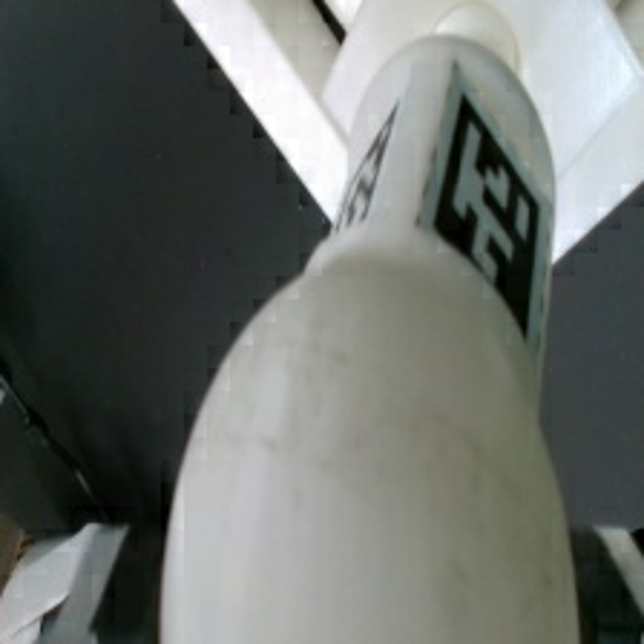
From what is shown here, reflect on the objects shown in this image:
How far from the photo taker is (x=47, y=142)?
0.245 m

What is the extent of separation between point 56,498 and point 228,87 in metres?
0.350

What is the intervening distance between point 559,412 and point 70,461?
37.0 centimetres

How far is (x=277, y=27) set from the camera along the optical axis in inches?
6.52

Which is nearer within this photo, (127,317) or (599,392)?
(599,392)

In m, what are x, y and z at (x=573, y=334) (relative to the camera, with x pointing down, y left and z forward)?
(0.005, -0.118, 0.218)

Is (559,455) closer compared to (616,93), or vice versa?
(616,93)

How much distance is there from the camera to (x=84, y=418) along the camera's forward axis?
0.358m

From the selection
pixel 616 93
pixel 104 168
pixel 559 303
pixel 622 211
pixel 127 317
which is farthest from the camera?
pixel 127 317

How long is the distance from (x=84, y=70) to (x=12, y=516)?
389 mm

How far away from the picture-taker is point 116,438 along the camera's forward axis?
36.0 cm

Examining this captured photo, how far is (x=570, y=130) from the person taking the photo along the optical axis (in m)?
0.150

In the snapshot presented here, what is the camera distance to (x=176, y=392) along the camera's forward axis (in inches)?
12.42

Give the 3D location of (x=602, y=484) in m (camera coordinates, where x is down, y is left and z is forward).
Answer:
(0.053, -0.154, 0.254)

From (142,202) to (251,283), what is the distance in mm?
63

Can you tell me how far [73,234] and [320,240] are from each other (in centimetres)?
15.4

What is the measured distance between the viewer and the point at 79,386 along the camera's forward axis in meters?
0.341

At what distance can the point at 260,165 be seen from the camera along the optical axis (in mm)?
220

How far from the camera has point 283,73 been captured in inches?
6.66

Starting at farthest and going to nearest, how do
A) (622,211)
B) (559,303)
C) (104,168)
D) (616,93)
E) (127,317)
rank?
(127,317)
(104,168)
(559,303)
(622,211)
(616,93)

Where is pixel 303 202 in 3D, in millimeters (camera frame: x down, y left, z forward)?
(-32, 12, 224)

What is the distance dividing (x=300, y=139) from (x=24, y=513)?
0.450 meters

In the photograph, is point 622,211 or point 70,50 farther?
point 70,50
